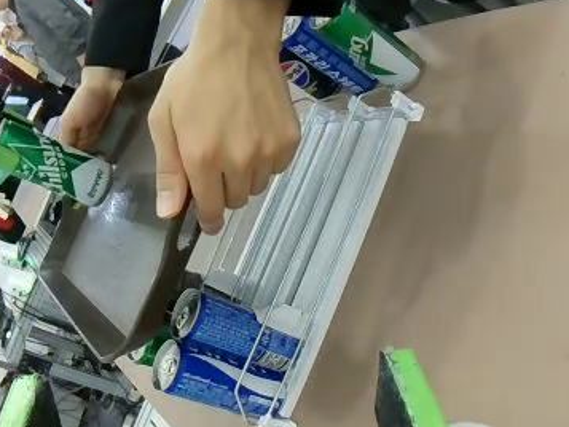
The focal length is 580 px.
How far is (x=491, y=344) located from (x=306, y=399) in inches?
8.48

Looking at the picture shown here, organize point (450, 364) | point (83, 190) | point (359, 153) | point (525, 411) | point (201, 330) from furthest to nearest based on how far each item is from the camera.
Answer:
point (359, 153)
point (83, 190)
point (201, 330)
point (450, 364)
point (525, 411)

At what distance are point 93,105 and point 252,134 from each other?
1.266 feet

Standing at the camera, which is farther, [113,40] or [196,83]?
[113,40]

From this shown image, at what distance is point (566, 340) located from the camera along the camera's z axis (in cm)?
37.9

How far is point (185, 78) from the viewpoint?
390 millimetres

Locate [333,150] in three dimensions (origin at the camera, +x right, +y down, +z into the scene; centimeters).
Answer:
(6.1, -7.7, 70.5)

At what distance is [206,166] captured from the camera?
1.296 feet

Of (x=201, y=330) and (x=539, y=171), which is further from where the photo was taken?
(x=201, y=330)

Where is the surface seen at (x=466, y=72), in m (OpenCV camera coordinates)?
(0.192, -0.147, 0.578)

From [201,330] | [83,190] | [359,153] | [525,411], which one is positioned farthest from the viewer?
[359,153]

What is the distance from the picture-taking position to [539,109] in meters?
0.481

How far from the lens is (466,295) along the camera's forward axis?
470mm

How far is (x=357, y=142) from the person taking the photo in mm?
671

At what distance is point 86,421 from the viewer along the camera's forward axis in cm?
324.6

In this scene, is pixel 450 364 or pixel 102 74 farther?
pixel 102 74

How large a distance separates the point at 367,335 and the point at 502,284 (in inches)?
5.91

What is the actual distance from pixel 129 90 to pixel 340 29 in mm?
277

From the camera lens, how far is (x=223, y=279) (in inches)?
29.08

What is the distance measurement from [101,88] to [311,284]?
14.16 inches

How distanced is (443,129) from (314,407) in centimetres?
30.7

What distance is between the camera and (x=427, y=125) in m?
0.594

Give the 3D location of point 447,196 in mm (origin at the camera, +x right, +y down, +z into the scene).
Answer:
(153, -16, 533)
